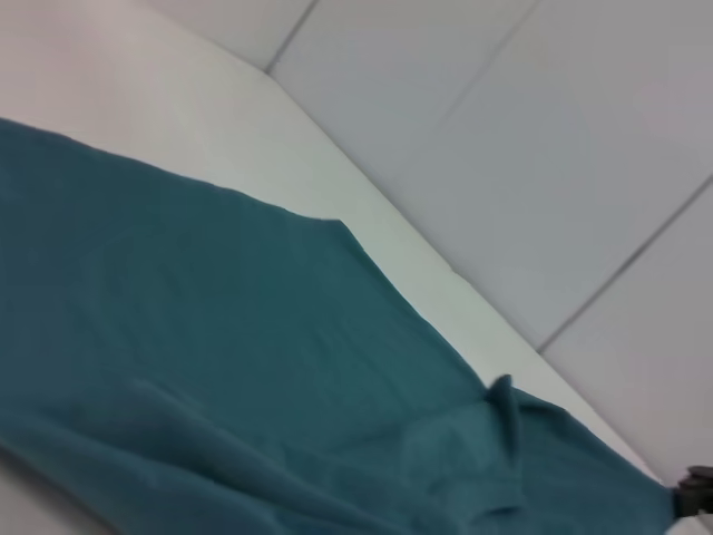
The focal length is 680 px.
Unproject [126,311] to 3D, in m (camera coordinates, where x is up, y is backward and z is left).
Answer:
(-0.021, -0.368, 0.120)

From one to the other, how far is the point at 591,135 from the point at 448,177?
0.23 metres

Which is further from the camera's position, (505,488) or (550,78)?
(550,78)

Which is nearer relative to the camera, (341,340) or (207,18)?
(341,340)

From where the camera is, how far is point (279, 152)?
0.91 m

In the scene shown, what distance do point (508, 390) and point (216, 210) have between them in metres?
0.32

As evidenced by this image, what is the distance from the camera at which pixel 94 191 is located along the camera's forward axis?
17.98 inches

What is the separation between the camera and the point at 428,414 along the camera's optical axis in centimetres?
52.5

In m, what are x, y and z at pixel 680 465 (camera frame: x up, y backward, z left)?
(-0.247, -0.876, -0.423)

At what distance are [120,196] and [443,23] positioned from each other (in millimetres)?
831

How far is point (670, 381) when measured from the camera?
0.89 metres

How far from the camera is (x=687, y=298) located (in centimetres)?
89.2

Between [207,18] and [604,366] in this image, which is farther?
[207,18]

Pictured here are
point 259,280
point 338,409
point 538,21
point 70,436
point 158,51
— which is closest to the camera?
point 70,436

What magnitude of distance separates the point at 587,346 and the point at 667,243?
174 millimetres

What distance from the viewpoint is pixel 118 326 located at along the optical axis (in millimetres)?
353

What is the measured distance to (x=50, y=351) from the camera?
0.997 ft

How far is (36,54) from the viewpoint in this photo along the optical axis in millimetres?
600

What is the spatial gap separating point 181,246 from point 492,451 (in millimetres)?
288

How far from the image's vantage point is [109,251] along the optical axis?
1.333ft

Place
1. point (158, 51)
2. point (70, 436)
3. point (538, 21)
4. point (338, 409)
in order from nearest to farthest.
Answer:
point (70, 436), point (338, 409), point (158, 51), point (538, 21)

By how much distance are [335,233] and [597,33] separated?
1.801 feet

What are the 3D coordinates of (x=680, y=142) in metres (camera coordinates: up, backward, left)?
(0.175, -0.920, -0.444)
